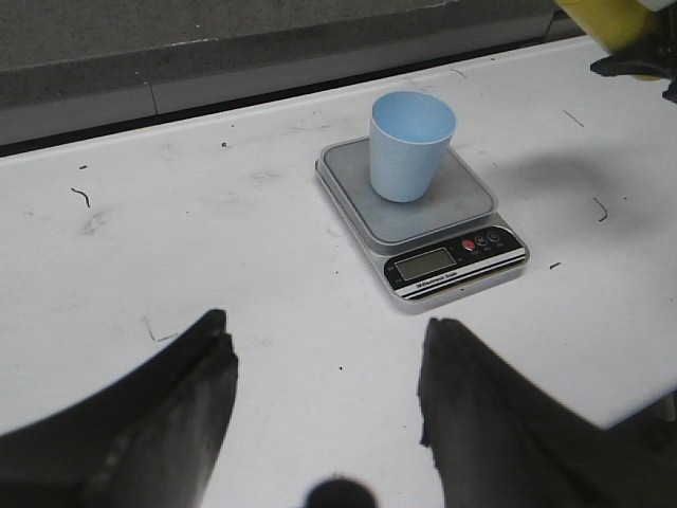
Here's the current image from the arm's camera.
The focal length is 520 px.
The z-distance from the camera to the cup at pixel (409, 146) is 427mm.
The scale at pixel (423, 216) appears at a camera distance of 487mm.
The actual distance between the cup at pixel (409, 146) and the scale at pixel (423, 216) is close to 85mm.
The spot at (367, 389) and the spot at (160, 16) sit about 458mm from each other.
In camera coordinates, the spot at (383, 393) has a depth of 407mm.
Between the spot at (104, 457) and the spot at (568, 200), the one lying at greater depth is the spot at (568, 200).
